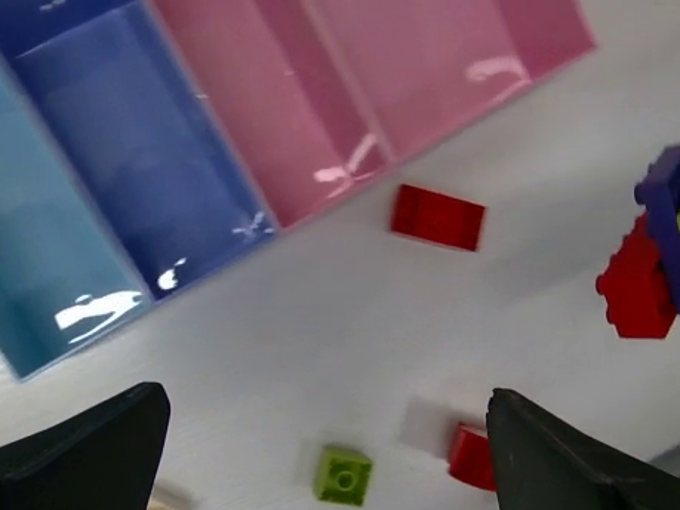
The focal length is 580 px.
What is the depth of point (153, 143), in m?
0.349
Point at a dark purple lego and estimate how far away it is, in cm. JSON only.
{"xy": [667, 184], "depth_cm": 21.5}
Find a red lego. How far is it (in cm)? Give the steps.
Position in the image: (427, 217)
Edge pixels: (394, 207), (480, 229)
Size in the image = √((480 − 394)² + (229 − 207)²) = 89 px
Real size ≈ 6.2 cm
Distance from the camera = focal length × real size ÷ size in the image = 580 × 6.2 ÷ 89 = 40.4 cm
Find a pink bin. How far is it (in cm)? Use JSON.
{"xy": [332, 76], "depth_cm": 31.7}
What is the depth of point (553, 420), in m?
0.116
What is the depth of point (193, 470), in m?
0.376
